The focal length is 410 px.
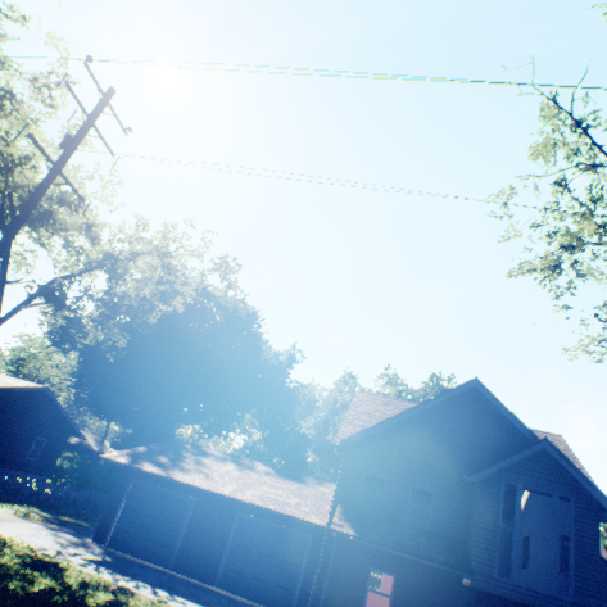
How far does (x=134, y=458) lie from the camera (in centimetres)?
1872

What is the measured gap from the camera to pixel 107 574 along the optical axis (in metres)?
12.9

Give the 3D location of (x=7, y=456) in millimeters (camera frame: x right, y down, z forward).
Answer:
(-19588, 10216, 25972)

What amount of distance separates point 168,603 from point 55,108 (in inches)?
705

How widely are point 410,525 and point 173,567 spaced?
1013cm

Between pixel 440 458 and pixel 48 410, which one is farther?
pixel 48 410

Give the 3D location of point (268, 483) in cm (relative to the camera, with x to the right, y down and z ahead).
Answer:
(-171, 895, 1947)

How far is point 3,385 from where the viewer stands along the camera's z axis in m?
24.8

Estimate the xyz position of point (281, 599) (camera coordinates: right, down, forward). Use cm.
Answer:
(-87, 1193, 1542)

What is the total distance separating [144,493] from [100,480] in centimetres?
2449

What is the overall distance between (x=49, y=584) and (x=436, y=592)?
1328 cm

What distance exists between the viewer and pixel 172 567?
16.5m

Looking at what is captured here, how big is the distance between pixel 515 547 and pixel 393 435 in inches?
237

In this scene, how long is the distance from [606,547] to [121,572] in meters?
70.2

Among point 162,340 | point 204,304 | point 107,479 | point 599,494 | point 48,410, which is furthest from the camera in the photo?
point 204,304

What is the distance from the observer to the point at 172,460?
19.9 metres

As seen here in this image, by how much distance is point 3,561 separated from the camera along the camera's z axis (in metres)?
10.8

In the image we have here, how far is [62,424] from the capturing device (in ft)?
98.9

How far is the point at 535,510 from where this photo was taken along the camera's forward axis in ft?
69.6

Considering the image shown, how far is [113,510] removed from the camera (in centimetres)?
1804

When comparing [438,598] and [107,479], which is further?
[107,479]

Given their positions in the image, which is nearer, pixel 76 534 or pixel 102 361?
pixel 76 534

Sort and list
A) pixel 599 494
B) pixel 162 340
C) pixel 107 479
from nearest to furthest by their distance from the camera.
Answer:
pixel 599 494
pixel 107 479
pixel 162 340
